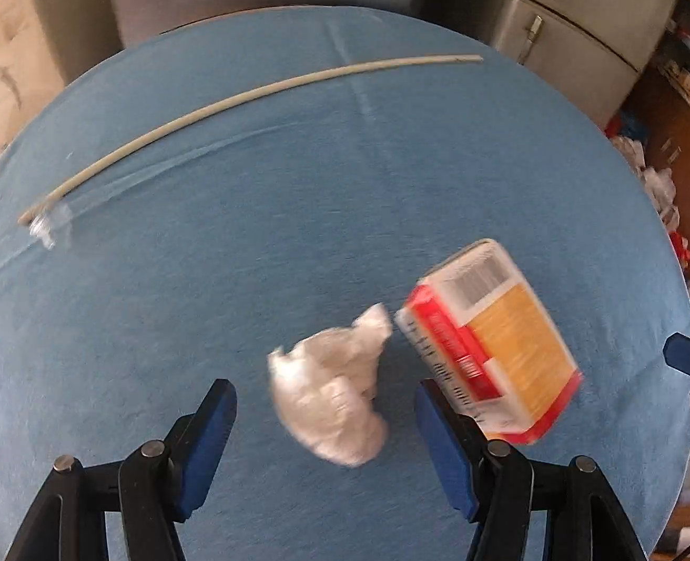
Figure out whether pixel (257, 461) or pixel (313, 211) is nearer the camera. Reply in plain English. Depth-wise, of pixel (313, 211) and pixel (257, 461), the nearer is pixel (257, 461).
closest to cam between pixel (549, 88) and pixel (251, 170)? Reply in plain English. For pixel (549, 88) versus pixel (251, 170), closer to the camera is pixel (251, 170).
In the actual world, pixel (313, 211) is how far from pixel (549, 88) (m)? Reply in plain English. The 3D distance between pixel (313, 211) and pixel (549, 88) comes to 0.464 m.
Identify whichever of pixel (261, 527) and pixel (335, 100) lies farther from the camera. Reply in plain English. Comparing pixel (261, 527) with pixel (335, 100), the object at greater depth is pixel (335, 100).
